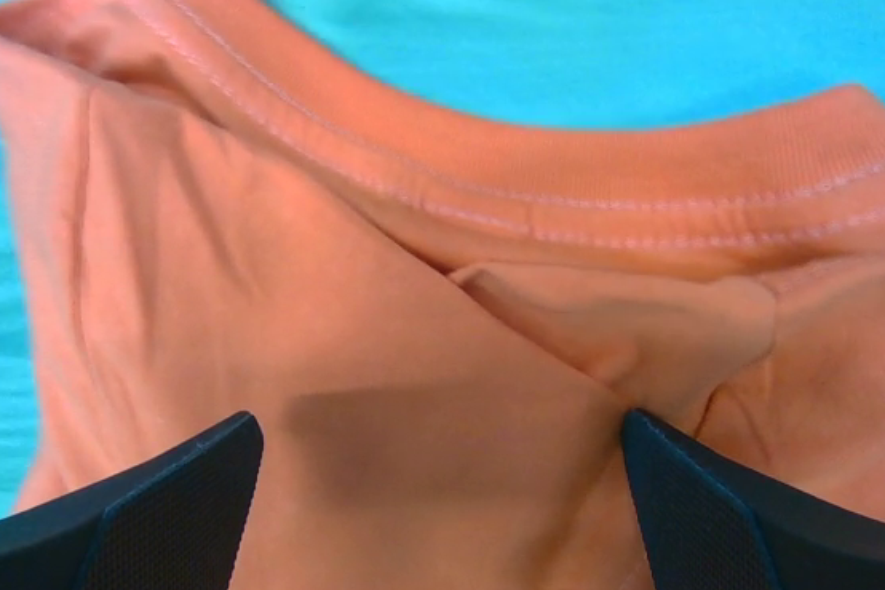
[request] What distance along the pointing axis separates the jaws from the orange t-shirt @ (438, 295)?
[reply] 1 in
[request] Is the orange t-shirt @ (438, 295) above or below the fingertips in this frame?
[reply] above
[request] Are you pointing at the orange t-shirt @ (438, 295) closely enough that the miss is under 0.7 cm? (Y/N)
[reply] N
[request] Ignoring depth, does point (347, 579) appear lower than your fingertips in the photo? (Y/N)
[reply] Y
